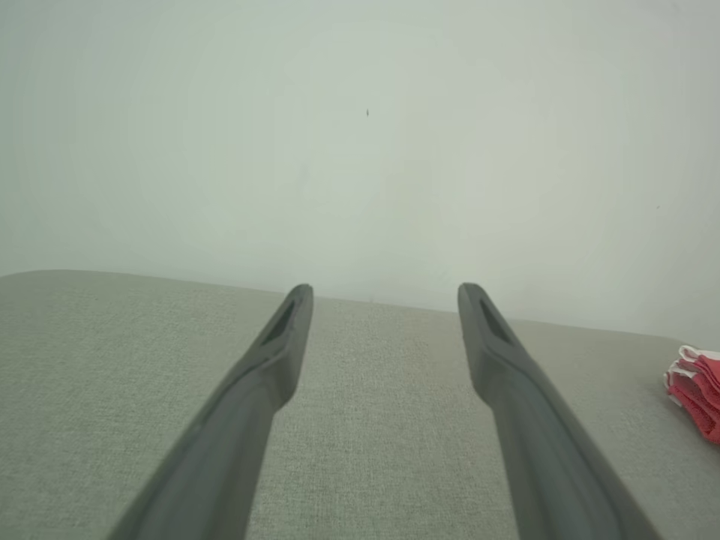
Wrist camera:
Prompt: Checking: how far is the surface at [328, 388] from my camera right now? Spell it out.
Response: Thirty-one centimetres

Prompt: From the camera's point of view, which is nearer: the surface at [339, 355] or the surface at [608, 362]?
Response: The surface at [339, 355]

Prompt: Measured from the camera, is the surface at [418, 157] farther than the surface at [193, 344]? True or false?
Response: True

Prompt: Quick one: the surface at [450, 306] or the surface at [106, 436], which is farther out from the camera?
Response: The surface at [450, 306]

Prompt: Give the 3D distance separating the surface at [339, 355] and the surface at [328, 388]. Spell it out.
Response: Five centimetres

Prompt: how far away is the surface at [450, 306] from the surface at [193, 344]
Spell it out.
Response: Forty-seven centimetres

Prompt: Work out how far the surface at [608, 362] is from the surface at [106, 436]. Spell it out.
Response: Fifty-three centimetres

